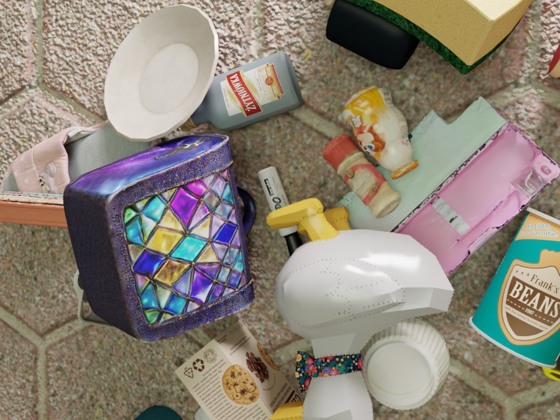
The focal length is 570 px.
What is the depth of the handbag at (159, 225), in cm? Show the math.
Endpoints: (163, 142), (163, 339)
Real span ~ 23.4 cm
Apparent span = 339 - 142 = 197 px
Distance from the camera = focal length * real span / apparent span = 570 * 23.4 / 197 = 67.7 cm
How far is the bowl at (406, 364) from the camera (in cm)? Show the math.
Endpoints: (406, 320), (406, 410)
Real span ~ 10.9 cm
Apparent span = 410 - 320 = 90 px
Distance from the camera = focal length * real span / apparent span = 570 * 10.9 / 90 = 69.0 cm
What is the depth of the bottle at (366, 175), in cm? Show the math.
Endpoints: (331, 140), (392, 211)
Real span ~ 11.2 cm
Apparent span = sqrt((392 - 331)**2 + (211 - 140)**2) = 94 px
Distance from the camera = focal length * real span / apparent span = 570 * 11.2 / 94 = 67.9 cm
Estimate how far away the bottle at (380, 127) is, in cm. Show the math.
Endpoints: (357, 91), (407, 172)
Real span ~ 11.2 cm
Apparent span = sqrt((407 - 357)**2 + (172 - 91)**2) = 95 px
Distance from the camera = focal length * real span / apparent span = 570 * 11.2 / 95 = 67.2 cm
